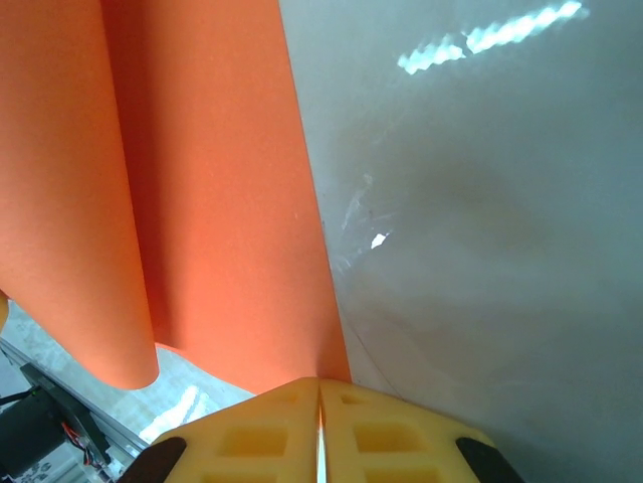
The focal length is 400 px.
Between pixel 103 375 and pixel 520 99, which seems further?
pixel 103 375

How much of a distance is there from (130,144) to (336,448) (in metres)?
0.078

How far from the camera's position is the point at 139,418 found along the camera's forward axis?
0.736 ft

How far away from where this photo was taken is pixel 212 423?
0.068 metres

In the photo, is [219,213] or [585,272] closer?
[585,272]

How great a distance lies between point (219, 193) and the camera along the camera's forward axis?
0.078 meters

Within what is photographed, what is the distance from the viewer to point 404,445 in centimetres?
7.1

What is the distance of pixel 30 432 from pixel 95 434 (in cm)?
7.8

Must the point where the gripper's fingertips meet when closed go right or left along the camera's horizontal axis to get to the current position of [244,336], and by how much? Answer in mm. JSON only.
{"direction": "left", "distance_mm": 20}

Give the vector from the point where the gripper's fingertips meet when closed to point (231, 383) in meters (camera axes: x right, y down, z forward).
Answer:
(-0.027, 0.006, 0.023)

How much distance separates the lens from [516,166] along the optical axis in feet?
0.140

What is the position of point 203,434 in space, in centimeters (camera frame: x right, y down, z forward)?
(-1.9, 3.1, 6.4)

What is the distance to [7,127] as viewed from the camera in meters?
0.064

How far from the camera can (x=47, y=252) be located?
0.273 ft

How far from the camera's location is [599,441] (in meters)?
0.051

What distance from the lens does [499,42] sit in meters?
0.038

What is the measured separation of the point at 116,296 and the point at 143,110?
0.048m

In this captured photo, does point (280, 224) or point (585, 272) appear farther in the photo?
point (280, 224)

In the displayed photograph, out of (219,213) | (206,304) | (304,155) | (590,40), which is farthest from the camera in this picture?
(206,304)

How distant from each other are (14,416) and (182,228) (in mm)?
406

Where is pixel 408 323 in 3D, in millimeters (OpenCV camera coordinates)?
(14, 12, 62)

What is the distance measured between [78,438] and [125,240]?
0.380 m

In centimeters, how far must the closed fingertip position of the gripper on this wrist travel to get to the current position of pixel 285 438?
2.5

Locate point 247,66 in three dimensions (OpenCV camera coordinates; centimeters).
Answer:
(-1.1, -2.7, 5.9)

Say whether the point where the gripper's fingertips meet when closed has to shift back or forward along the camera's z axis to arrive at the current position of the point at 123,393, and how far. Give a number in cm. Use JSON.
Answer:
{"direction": "forward", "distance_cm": 13.0}

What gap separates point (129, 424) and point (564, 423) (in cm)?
27.2

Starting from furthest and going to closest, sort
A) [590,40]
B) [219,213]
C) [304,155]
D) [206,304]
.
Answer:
1. [206,304]
2. [219,213]
3. [304,155]
4. [590,40]
